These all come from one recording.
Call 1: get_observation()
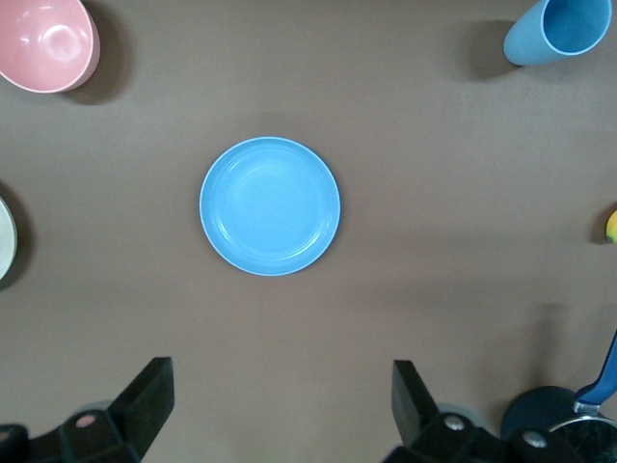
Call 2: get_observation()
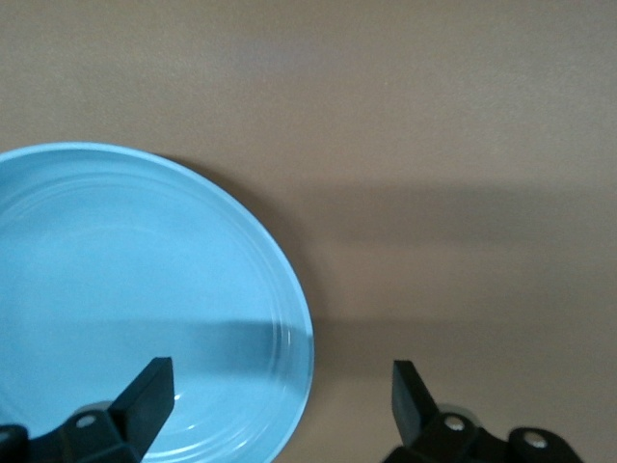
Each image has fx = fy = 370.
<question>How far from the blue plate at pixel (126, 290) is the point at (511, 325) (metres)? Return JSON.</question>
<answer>{"value_m": 0.205}</answer>
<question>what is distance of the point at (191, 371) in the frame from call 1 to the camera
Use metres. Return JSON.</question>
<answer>{"value_m": 0.600}</answer>
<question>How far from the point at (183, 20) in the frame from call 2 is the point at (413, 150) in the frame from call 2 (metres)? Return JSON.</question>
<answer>{"value_m": 0.121}</answer>
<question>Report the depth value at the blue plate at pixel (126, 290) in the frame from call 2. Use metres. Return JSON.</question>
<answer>{"value_m": 0.191}</answer>
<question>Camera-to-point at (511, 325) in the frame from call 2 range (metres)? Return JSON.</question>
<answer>{"value_m": 0.201}</answer>
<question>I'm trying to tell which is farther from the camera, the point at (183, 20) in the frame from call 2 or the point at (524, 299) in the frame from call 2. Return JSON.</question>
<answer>{"value": "point at (524, 299) in the frame from call 2"}</answer>
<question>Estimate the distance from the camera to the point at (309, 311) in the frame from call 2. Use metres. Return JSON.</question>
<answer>{"value_m": 0.198}</answer>
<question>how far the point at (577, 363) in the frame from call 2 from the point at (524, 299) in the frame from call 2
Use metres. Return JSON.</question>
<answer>{"value_m": 0.052}</answer>
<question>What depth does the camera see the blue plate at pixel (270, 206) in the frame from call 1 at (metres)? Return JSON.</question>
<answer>{"value_m": 0.548}</answer>
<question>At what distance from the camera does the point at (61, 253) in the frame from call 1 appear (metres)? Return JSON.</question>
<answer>{"value_m": 0.559}</answer>
